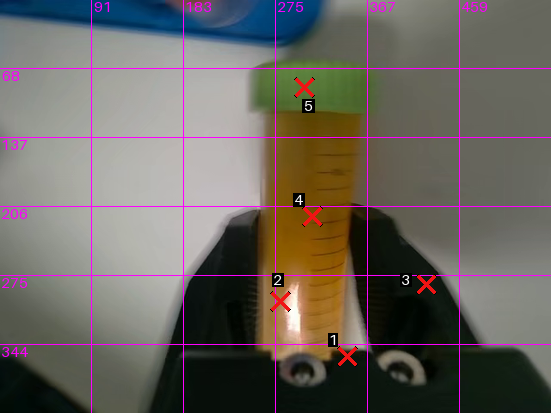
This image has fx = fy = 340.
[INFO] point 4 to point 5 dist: 0.033 metres.
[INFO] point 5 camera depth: 0.081 metres.
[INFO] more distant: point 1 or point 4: Point 4.
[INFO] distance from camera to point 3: 0.072 metres.
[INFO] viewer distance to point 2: 0.101 metres.
